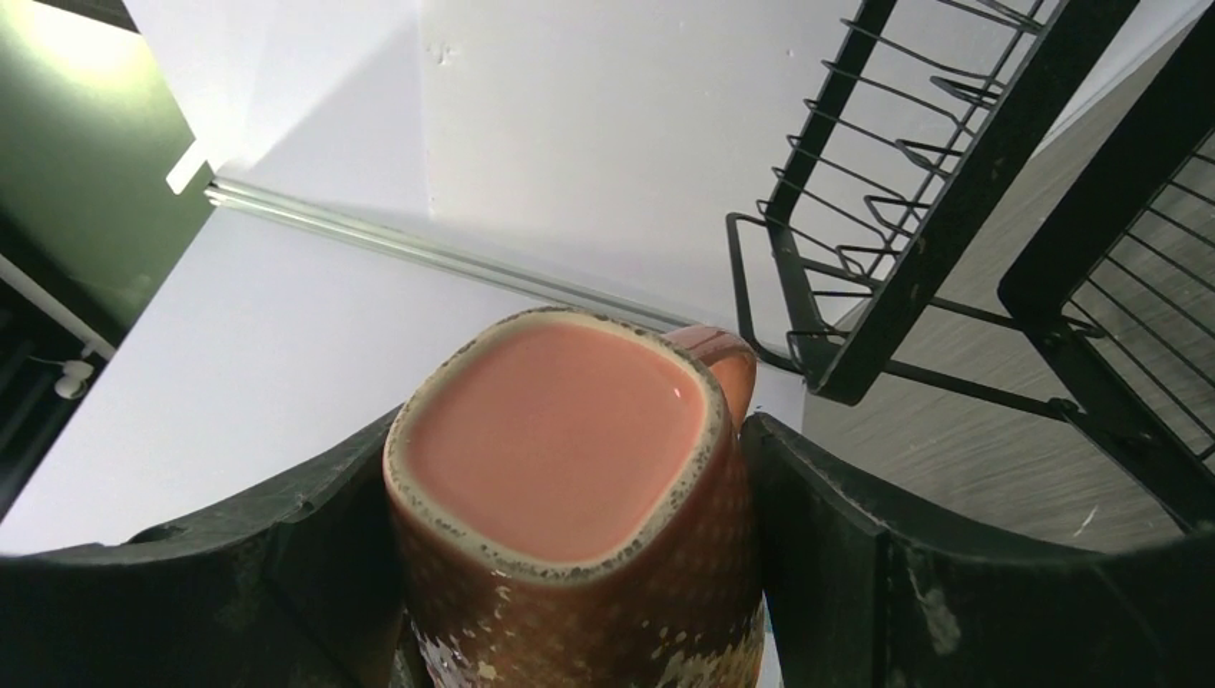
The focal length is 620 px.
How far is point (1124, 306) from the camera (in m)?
0.391
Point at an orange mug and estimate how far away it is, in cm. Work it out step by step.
Location: (568, 472)
Opposite edges: (390, 498), (750, 498)
Apparent span = 750 − 390 = 360 px
Actual span ≈ 6.0 cm
Depth = focal length × actual span ÷ apparent span = 620 × 6.0 ÷ 360 = 10.3 cm
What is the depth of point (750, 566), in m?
0.110
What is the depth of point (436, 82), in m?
0.678
